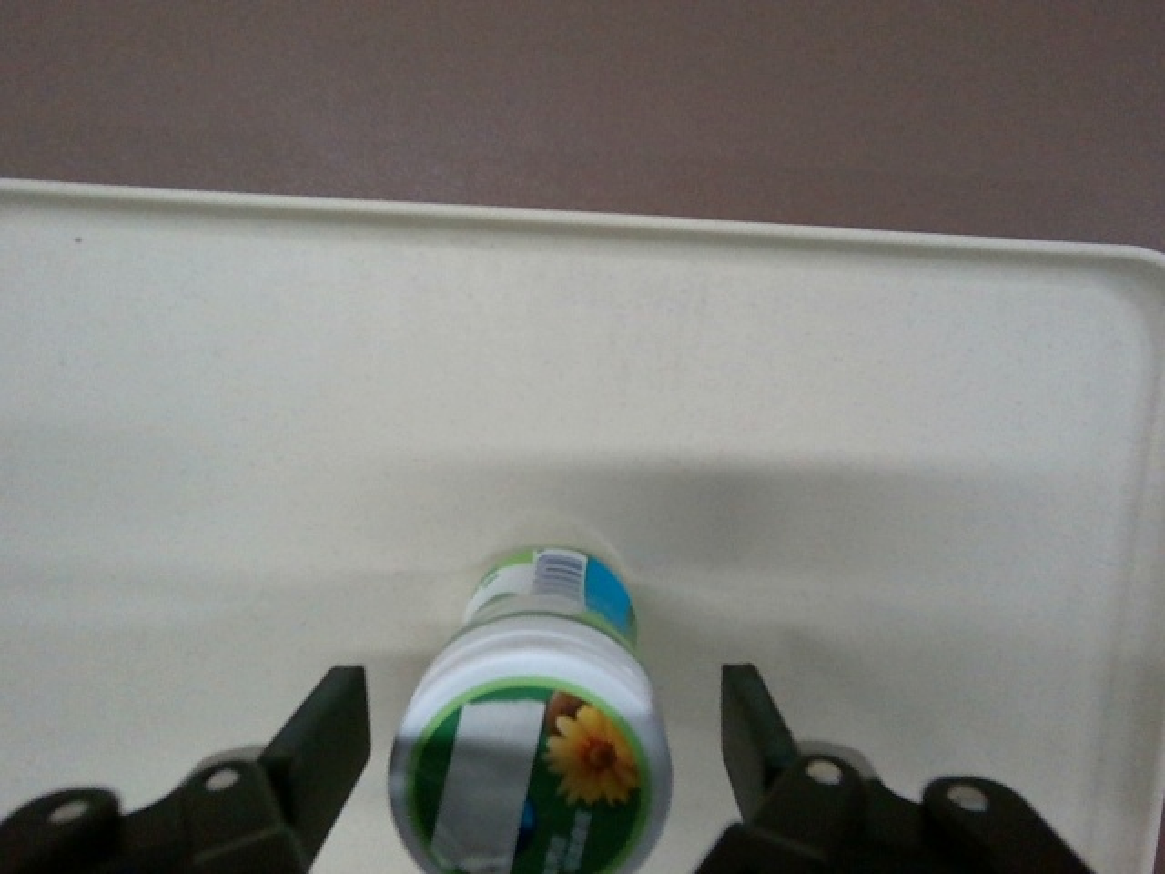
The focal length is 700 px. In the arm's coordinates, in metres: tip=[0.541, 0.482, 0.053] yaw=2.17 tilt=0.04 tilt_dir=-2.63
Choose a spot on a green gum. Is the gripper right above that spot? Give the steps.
Green gum: pixel (532, 776)
Where the gripper would land: (547, 678)
Offset right in the picture: about -0.001 m
Offset up in the picture: about -0.007 m
Picture right, in the arm's axes = (cos(yaw), sin(yaw)) = (cos(2.17), sin(2.17)) = (-0.564, 0.826)
Picture up, in the arm's axes = (-sin(yaw), cos(yaw)) = (-0.826, -0.564)
Move = offset right * picture right + offset up * picture up = -0.001 * (-0.564, 0.826) + (-0.007) * (-0.826, -0.564) = (0.006, 0.003) m
Target = tip + move = (0.541, 0.482) + (0.006, 0.003) = (0.547, 0.485) m
Length of the move = sqrt(0.006^2 + 0.003^2) = 0.007 m
Lined up (within 0.02 m)? 0.007 < 0.02, so yes
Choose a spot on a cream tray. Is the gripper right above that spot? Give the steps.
Cream tray: pixel (874, 456)
Where the gripper would land: (547, 678)
Offset right in the picture: about 0.095 m
Offset up in the picture: about 0.040 m
Picture right, in the arm's axes = (cos(yaw), sin(yaw)) = (cos(2.17), sin(2.17)) = (-0.564, 0.826)
Picture up, in the arm's axes = (-sin(yaw), cos(yaw)) = (-0.826, -0.564)
Move = offset right * picture right + offset up * picture up = 0.095 * (-0.564, 0.826) + 0.040 * (-0.826, -0.564) = (-0.087, 0.056) m
Target = tip + move = (0.541, 0.482) + (-0.087, 0.056) = (0.454, 0.538) m
Length of the move = sqrt((-0.087)^2 + 0.056^2) = 0.103 m
Lined up (within 0.02 m)? 0.103 >= 0.02, so no
